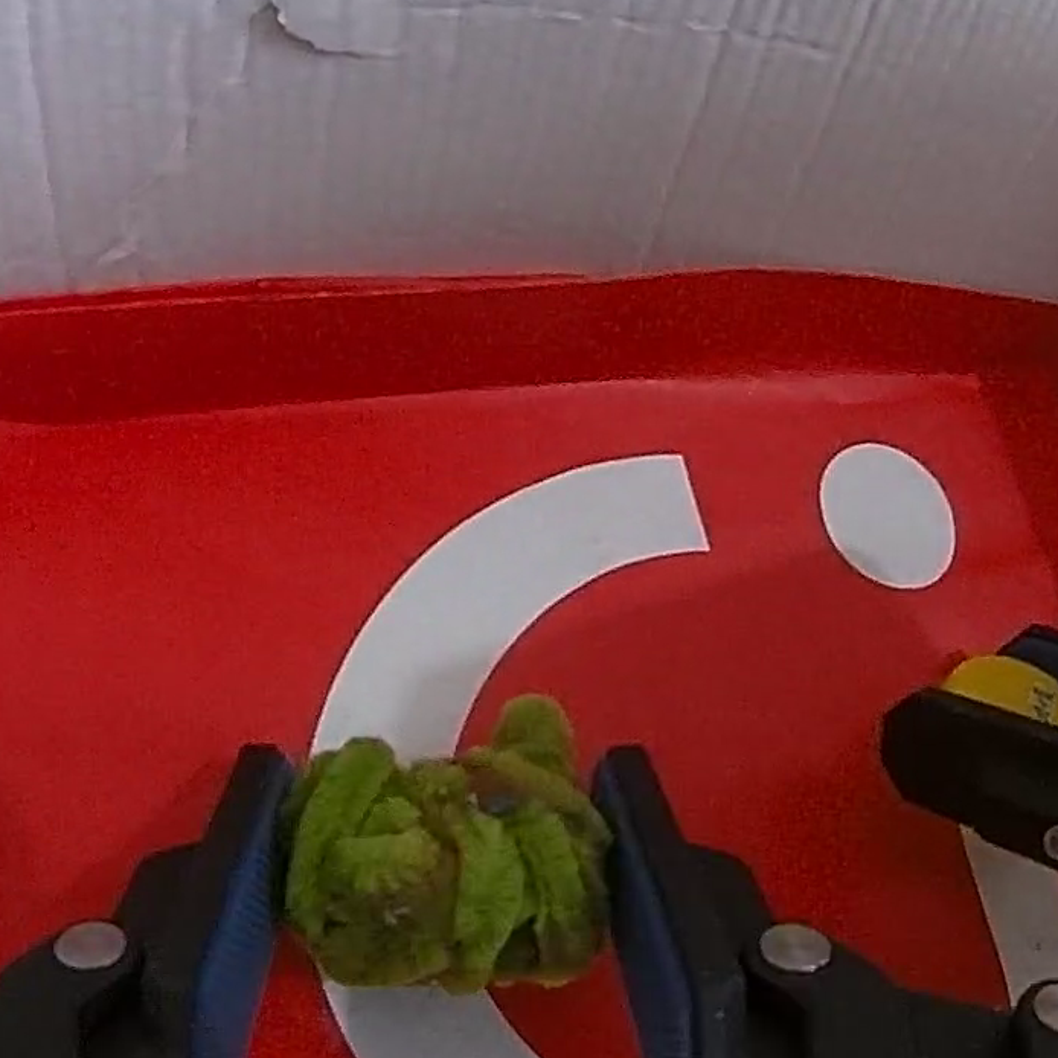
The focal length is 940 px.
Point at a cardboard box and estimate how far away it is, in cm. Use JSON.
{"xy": [83, 107], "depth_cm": 10.5}
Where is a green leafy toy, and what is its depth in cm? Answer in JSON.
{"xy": [439, 871], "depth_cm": 9.4}
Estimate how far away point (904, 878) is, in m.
0.129
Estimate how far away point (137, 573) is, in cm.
13.7
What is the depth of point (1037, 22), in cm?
11.3
